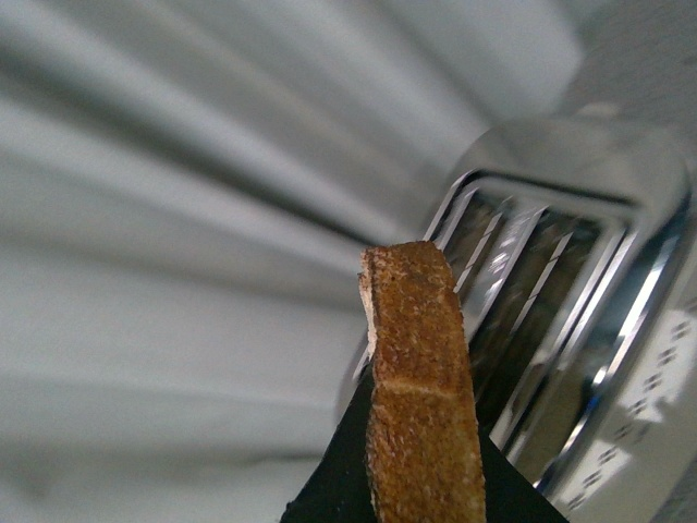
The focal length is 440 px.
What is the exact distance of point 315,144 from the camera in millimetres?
374

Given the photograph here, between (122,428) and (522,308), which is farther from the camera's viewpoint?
(122,428)

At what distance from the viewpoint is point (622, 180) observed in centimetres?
20.7

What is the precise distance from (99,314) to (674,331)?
34.0 cm

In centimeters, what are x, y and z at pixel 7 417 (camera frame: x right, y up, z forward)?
(-25.3, -11.2, 31.8)

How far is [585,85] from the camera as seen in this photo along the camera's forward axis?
0.460 meters

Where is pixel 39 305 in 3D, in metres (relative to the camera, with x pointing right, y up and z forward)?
(-0.206, -0.026, 0.286)

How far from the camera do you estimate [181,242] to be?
13.42 inches

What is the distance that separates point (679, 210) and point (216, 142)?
0.946ft

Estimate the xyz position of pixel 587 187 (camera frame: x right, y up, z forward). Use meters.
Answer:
(0.122, 0.040, 0.220)

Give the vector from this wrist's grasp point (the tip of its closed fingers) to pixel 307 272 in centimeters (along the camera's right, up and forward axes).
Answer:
(-4.7, 1.7, 30.8)

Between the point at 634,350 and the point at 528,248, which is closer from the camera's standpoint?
the point at 634,350

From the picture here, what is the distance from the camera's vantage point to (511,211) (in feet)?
0.840

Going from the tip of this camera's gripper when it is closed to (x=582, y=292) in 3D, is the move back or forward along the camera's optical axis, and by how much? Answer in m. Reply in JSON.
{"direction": "forward", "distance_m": 0.105}

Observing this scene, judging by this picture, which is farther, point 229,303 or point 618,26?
point 618,26

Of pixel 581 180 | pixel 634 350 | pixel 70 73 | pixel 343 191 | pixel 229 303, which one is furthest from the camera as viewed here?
pixel 343 191

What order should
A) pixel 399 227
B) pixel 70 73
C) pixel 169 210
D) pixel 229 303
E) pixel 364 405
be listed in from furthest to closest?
pixel 399 227 > pixel 229 303 > pixel 169 210 > pixel 70 73 > pixel 364 405

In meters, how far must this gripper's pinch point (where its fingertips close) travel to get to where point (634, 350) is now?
0.140

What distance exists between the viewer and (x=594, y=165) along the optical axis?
22.1 centimetres

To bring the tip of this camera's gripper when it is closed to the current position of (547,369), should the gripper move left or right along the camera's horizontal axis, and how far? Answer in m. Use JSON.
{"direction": "right", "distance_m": 0.086}

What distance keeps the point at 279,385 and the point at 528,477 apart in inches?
9.86

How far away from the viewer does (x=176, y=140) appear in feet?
1.030

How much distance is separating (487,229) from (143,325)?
0.253 m

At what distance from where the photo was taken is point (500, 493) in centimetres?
6.0

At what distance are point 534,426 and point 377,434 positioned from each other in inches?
6.48

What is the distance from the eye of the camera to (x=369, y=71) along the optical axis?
374mm

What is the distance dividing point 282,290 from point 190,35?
0.212 m
